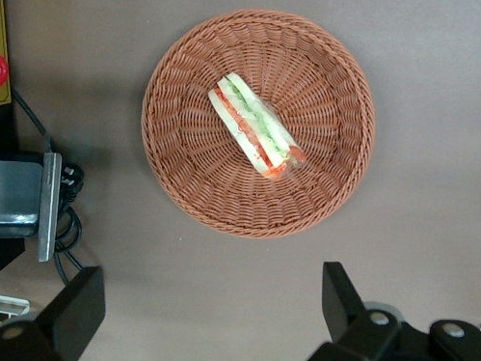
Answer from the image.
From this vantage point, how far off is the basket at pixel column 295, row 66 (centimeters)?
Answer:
49.1 centimeters
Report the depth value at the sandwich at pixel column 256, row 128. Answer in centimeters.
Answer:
42.4 centimeters
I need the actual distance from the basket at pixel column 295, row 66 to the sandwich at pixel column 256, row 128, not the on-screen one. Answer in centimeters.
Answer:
11.8 centimeters
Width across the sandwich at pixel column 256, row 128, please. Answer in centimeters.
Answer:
5.1 centimeters
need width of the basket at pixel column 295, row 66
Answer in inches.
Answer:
11.5 inches
